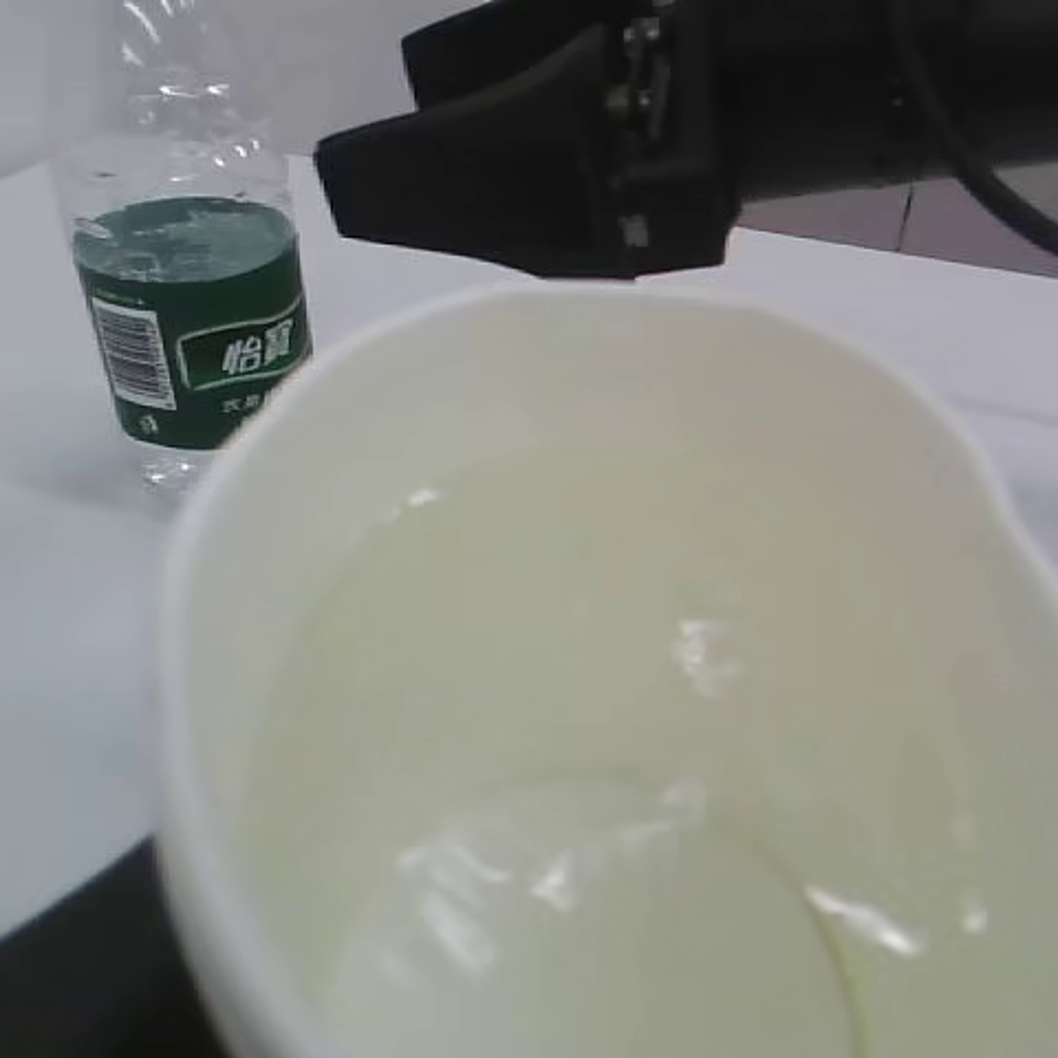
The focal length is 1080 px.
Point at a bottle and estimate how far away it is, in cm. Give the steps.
Pixel: (170, 170)
Endpoints: (76, 258), (289, 210)
Size in the image = √((289 - 76)² + (258 - 210)²) = 218 px
Actual size ≈ 5.3 cm
Distance = focal length × actual size / size in the image = 1080 × 5.3 / 218 = 26.3 cm
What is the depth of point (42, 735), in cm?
25.1
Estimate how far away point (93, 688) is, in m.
0.262
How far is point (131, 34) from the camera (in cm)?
25.3
